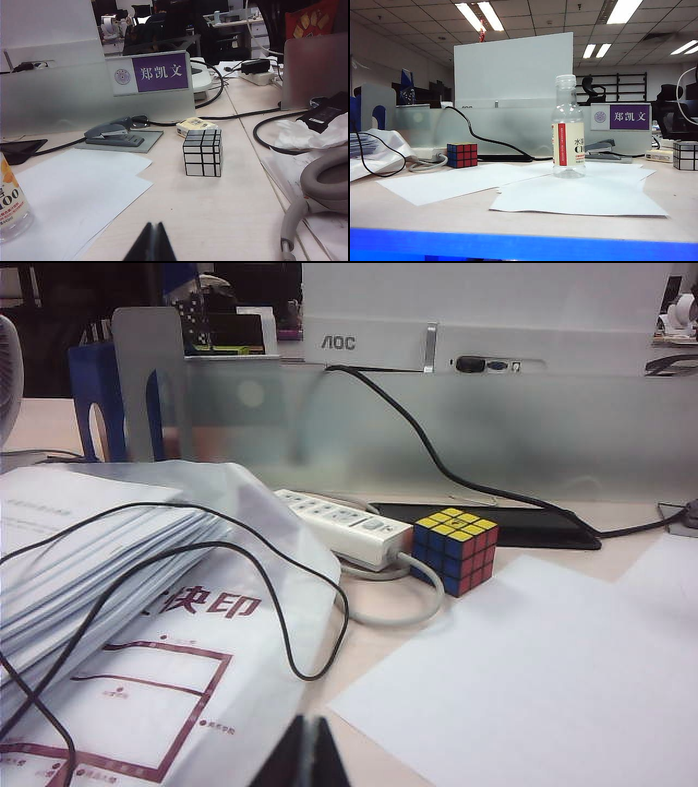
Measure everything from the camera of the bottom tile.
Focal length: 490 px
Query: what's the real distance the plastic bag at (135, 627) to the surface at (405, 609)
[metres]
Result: Between the plastic bag at (135, 627) and the surface at (405, 609), the distance is 0.217 m.
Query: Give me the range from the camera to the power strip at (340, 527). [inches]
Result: The camera is separated from the power strip at (340, 527) by 19.4 in.
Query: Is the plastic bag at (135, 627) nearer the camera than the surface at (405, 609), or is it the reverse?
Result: Weighing the plastic bag at (135, 627) against the surface at (405, 609) for camera distance, the nearer is the plastic bag at (135, 627).
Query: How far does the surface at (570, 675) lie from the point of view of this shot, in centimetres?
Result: From where the picture was taken, the surface at (570, 675) is about 36.1 cm away.
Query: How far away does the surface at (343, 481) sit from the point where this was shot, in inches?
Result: The surface at (343, 481) sits 27.2 in from the camera.
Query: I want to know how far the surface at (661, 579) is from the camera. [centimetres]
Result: The distance from the camera to the surface at (661, 579) is 48.6 cm.
